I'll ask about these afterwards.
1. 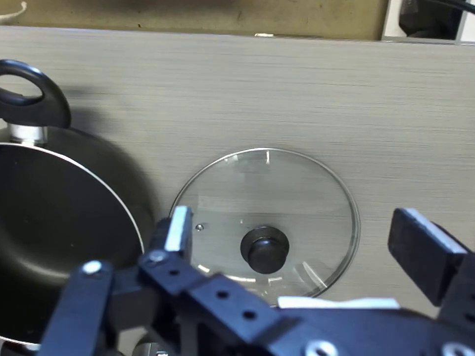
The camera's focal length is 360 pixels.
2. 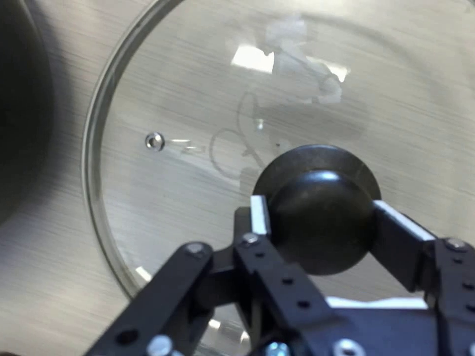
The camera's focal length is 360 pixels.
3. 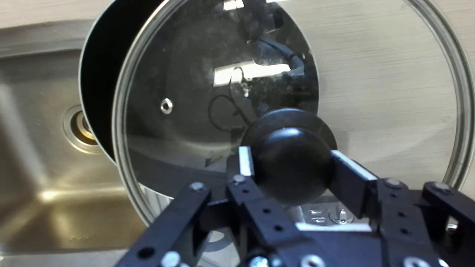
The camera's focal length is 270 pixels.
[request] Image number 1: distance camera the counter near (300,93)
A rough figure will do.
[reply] 0.41 m
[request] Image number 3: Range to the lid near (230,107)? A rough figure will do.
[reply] 0.20 m
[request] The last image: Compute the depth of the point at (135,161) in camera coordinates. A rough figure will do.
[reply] 0.21 m
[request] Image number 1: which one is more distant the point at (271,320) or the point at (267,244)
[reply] the point at (267,244)
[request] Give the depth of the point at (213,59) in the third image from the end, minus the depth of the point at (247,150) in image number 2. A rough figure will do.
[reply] 0.13 m
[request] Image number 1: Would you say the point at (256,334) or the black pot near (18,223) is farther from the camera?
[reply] the black pot near (18,223)
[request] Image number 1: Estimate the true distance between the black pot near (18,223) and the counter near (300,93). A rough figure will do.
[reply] 0.39 m
